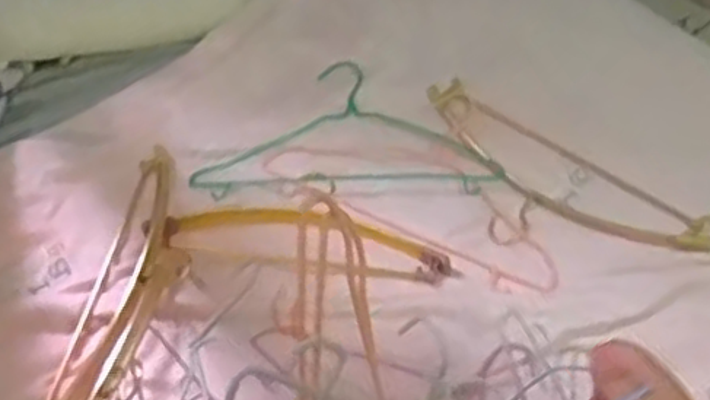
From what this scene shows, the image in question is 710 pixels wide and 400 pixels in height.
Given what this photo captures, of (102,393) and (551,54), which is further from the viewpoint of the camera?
(551,54)

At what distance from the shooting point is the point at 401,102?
115.7 cm

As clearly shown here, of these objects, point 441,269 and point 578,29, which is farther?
point 578,29

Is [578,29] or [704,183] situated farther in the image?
[578,29]

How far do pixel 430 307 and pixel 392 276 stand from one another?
0.058 m

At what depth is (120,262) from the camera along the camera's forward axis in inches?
42.35

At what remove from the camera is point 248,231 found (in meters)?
1.084

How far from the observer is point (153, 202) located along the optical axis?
109.2 cm

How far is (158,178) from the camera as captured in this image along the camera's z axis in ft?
3.644

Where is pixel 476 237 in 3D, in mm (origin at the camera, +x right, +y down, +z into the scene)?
(136, 42, 1040)

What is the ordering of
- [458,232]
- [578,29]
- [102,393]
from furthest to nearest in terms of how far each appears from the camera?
[578,29] > [458,232] > [102,393]

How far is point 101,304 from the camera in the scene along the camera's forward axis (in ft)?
3.431

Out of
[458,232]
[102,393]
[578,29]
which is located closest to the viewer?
[102,393]

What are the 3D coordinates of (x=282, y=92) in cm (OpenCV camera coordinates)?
(-9.1, -13.4, 116.1)

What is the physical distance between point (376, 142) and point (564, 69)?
0.814ft

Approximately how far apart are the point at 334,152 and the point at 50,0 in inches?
17.15

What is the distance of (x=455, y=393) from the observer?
0.938 m

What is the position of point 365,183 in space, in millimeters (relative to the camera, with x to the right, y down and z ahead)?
(12, -20, 1089)

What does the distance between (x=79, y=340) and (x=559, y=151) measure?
1.938 ft

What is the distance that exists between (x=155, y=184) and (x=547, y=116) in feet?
1.582

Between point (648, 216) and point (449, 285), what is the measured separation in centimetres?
23.4

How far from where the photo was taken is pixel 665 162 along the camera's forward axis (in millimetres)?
1057

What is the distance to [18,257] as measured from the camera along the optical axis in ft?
3.575
